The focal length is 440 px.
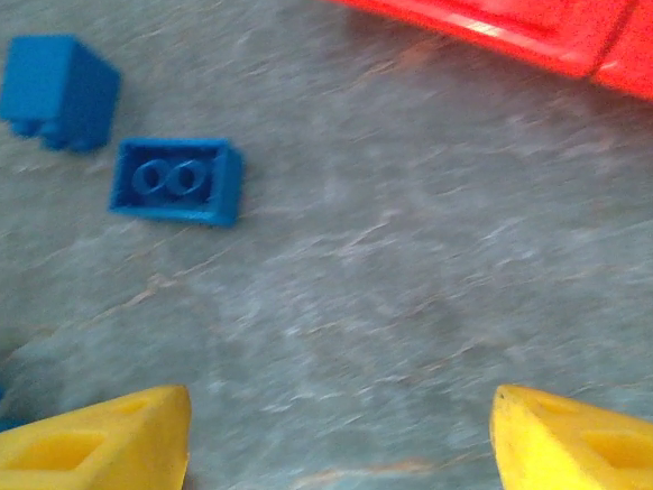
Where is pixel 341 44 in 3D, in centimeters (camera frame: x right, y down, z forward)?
(0.7, -9.0, 19.6)

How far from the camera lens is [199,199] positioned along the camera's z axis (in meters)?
0.181

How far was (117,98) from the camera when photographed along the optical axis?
0.217 meters

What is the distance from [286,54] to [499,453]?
180 millimetres

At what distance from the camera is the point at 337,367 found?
0.570ft

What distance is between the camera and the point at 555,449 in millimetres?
67

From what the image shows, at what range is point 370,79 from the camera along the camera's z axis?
0.623ft

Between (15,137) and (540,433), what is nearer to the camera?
(540,433)

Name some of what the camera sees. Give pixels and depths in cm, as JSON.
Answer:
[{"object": "block", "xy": [61, 88], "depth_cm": 18.6}, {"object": "upturned brick", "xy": [177, 181], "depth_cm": 17.9}]

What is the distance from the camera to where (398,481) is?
0.532 ft

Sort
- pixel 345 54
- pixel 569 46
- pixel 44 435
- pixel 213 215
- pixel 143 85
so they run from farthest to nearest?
pixel 143 85 > pixel 345 54 > pixel 213 215 > pixel 569 46 > pixel 44 435

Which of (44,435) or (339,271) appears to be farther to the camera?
(339,271)

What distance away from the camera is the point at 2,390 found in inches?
8.09

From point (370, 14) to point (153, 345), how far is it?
0.176m

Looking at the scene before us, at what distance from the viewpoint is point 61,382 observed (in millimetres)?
200

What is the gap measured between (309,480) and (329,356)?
0.048 meters

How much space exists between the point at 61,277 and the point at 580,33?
0.233m

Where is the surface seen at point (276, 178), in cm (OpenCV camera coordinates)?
(-2.2, -2.9, 19.2)
